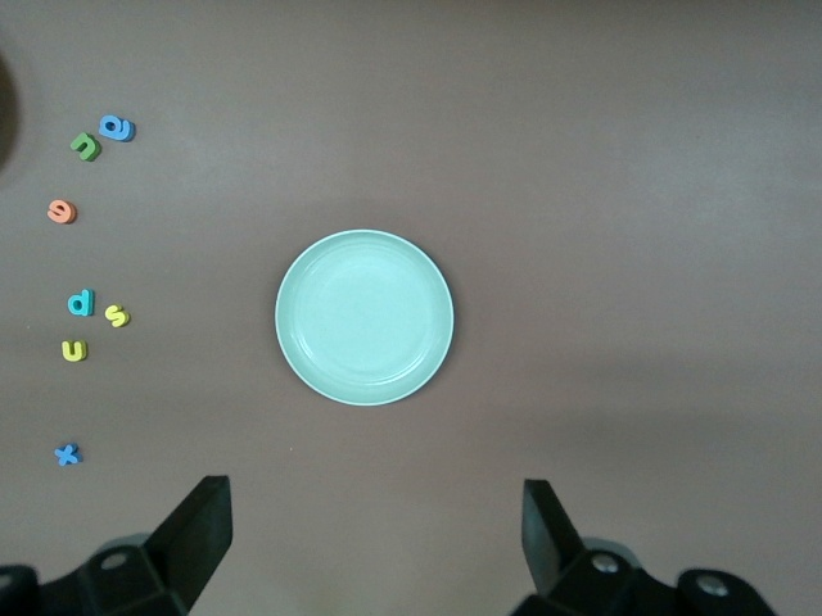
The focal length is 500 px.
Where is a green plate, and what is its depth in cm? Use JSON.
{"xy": [364, 317], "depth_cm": 57.3}
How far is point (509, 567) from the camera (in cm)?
62.0
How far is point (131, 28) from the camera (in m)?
0.54
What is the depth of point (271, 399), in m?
0.60
